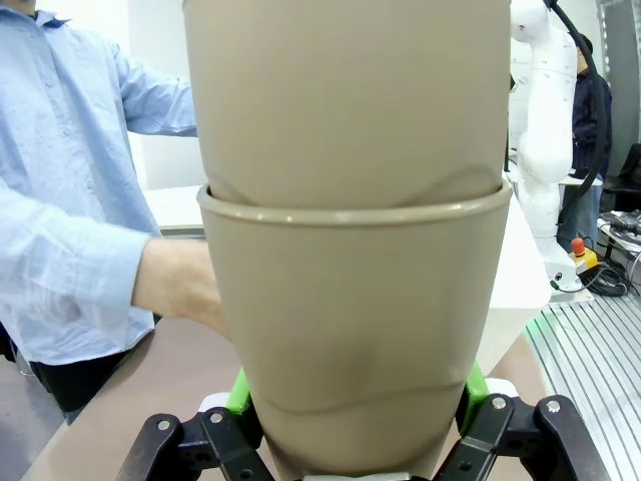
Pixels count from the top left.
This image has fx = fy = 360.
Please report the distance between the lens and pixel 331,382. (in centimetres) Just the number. 7.9
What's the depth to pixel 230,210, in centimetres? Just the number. 6.8
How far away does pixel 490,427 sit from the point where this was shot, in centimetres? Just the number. 8.4
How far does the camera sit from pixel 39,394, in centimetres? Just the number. 157.1
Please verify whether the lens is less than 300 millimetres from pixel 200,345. No.
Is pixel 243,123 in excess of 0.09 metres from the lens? No.
